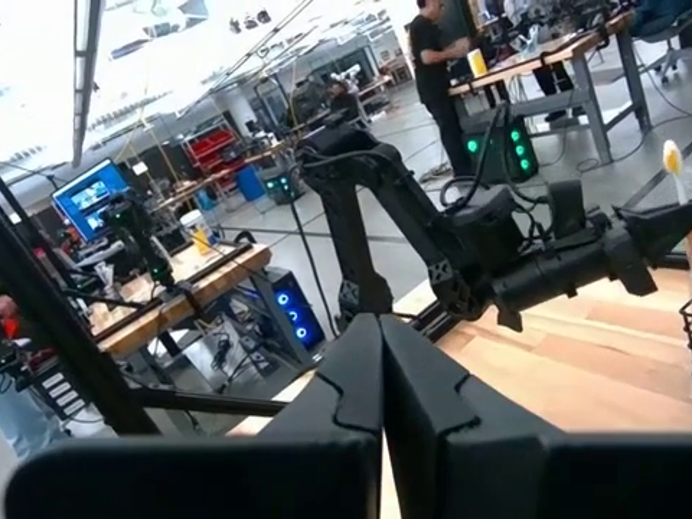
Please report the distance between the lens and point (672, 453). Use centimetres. 3.6 cm
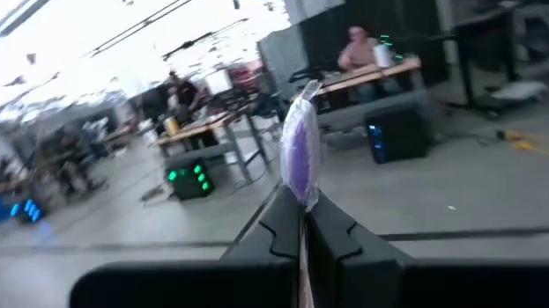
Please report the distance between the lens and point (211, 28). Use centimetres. 466.8 cm
